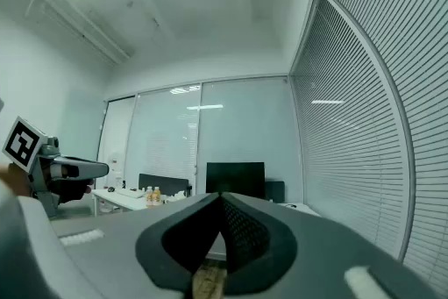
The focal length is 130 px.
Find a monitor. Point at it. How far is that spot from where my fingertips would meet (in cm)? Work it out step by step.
Where the fingertips would meet: pixel (216, 193), depth ≈ 10.7 cm
Monitor: pixel (235, 179), depth ≈ 124.8 cm
Forward = object depth − fingertip depth = 124.8 − 10.7 = 114.1 cm
Right of the fingertips ≈ 11.5 cm
Down from the fingertips ≈ 42.1 cm
Total distance = √(forward² + right² + down²) = √(114.1² + 11.5² + 42.1²) = 122.2 cm
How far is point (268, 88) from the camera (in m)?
1.584
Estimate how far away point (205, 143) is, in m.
1.571
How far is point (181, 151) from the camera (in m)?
1.597
